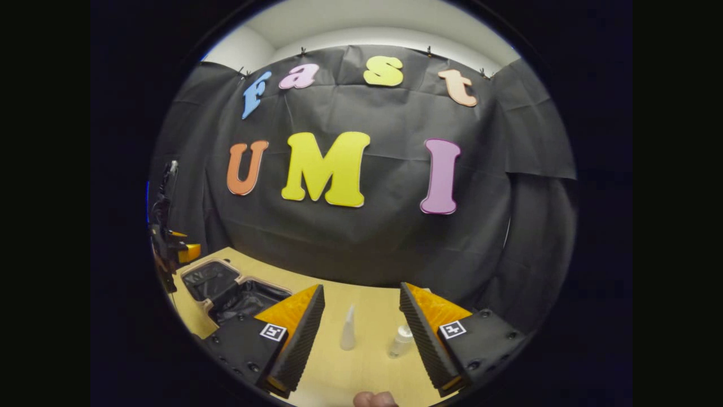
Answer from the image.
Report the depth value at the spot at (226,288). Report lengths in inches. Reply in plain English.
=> Somewhere near 20 inches.
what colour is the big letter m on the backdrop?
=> the letter m is yellow.
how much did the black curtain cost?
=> can't tell from the photo
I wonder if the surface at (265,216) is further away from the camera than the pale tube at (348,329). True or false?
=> True
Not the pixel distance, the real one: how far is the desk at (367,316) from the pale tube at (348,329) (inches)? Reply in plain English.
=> It comes to 9 inches.
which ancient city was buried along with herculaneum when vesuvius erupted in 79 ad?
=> pompeii was buried in that eruption.
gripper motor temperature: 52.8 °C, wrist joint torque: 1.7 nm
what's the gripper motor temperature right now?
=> 52.8 °c
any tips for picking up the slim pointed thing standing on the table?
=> grip it gently low down and keep it upright
